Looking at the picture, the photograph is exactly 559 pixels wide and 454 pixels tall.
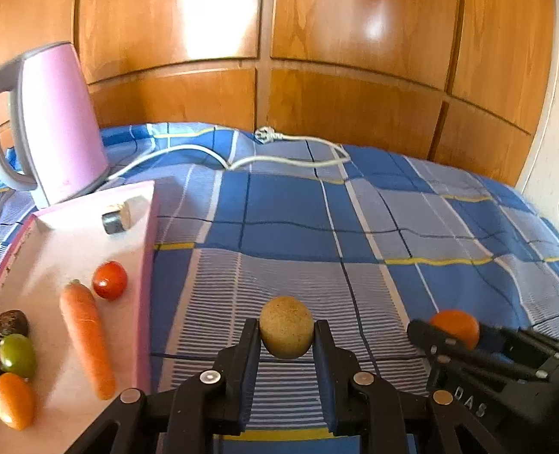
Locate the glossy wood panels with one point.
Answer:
(219, 5)

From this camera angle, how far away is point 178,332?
16.2 centimetres

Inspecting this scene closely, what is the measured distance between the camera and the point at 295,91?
44.6 cm

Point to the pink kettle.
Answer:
(51, 121)

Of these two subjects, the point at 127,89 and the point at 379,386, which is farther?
the point at 127,89

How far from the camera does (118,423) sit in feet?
0.15

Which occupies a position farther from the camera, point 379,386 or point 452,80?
point 452,80

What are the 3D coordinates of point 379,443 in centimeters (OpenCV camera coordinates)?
(2.3, 4.8, 4.2)

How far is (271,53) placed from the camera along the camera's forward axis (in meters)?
0.40

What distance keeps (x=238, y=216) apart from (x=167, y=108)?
0.32 metres

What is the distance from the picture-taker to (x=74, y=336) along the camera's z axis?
121 millimetres

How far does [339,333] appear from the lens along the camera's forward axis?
176 mm

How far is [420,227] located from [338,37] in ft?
1.20

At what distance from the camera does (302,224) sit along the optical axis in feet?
0.92

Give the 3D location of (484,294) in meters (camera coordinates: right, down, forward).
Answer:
(0.215, 0.063, 0.208)

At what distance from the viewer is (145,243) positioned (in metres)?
0.19

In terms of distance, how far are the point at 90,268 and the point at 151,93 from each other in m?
0.37

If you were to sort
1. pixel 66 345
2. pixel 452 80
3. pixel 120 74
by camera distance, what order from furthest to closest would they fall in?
1. pixel 452 80
2. pixel 120 74
3. pixel 66 345

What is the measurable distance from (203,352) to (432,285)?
8.24 inches
